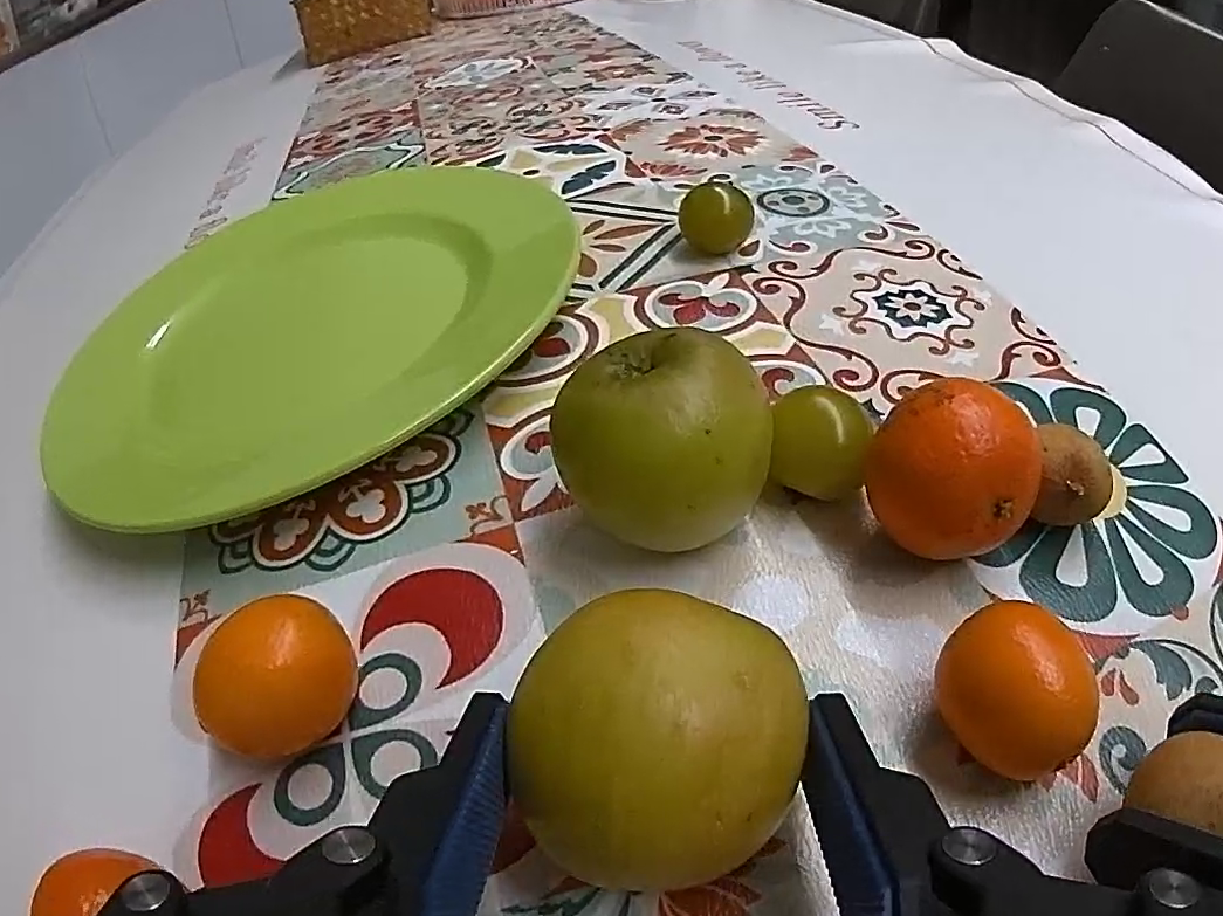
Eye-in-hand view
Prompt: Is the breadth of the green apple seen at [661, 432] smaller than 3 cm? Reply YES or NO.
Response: NO

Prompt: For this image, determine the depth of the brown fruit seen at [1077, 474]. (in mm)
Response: About 152 mm.

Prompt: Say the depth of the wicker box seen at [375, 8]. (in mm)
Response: Roughly 635 mm.

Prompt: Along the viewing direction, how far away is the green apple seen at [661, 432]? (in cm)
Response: I'd estimate 14 cm.

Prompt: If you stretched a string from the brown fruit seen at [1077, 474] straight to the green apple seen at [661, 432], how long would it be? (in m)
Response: My estimate is 0.10 m.

